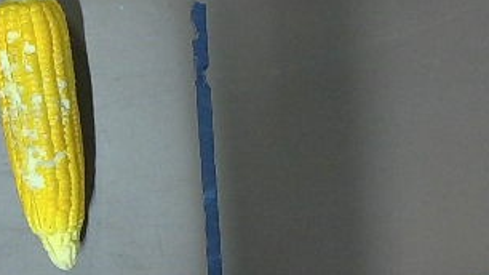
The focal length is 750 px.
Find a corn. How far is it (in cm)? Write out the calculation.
Position in the image: (27, 34)
Edges: (5, 138), (78, 126)
Apparent size = √((78 − 5)² + (138 − 126)²) = 74 px
Physical size ≈ 4.4 cm
Distance = focal length × physical size ÷ apparent size = 750 × 4.4 ÷ 74 = 44.6 cm
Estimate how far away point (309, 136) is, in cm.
49.9
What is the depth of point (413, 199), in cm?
50.8
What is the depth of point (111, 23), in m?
0.483
